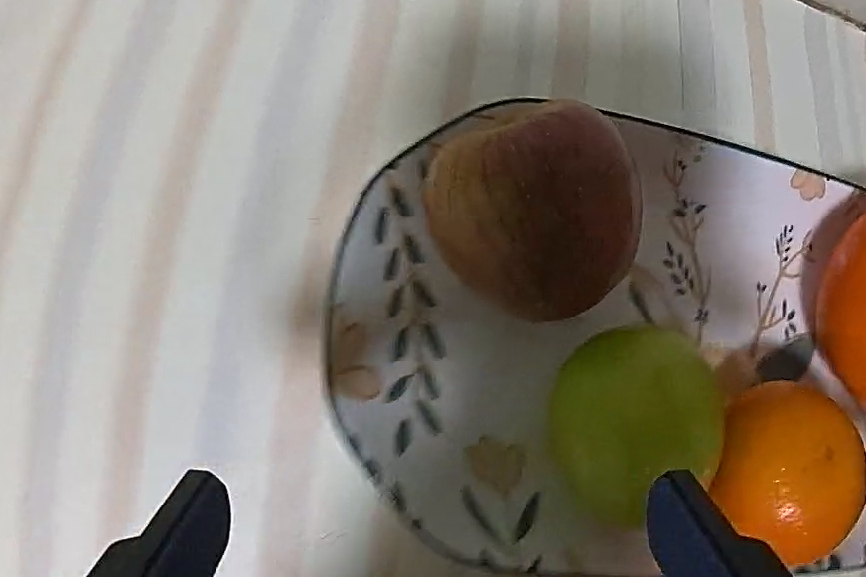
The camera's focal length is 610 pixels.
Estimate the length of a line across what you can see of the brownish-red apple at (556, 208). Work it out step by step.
True size ≈ 6.0 cm
Edges: (433, 242), (636, 187)
Size in the image = √((636 − 433)² + (242 − 187)²) = 210 px
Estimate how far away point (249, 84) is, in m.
0.22
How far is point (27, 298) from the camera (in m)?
0.20
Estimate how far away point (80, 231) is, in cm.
20.8
